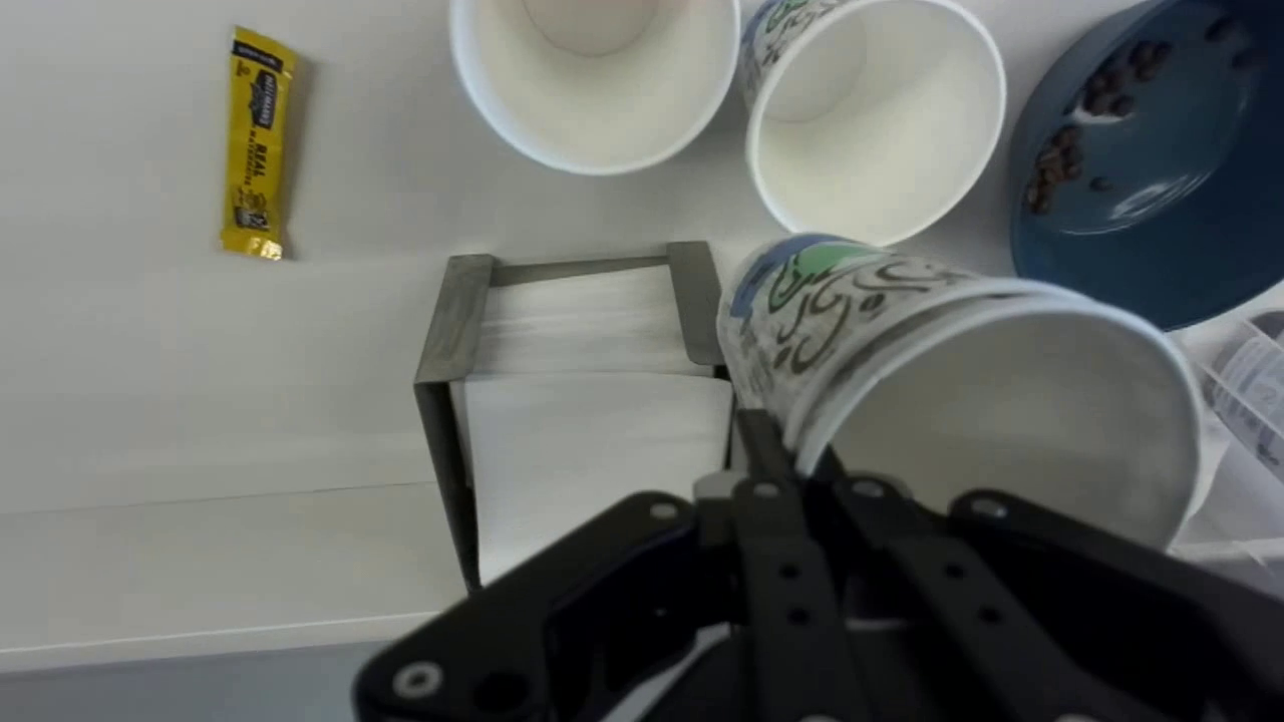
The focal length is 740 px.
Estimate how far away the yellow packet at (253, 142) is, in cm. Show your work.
Physical size ~ 2.5 cm
Edges: (229, 141), (282, 145)
Size in the image = sqrt((282 - 229)**2 + (145 - 141)**2) = 53 px
Distance = focal length * physical size / size in the image = 740 * 2.5 / 53 = 34.9 cm
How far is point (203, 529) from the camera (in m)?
0.466
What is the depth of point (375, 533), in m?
0.465
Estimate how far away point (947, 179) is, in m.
0.274
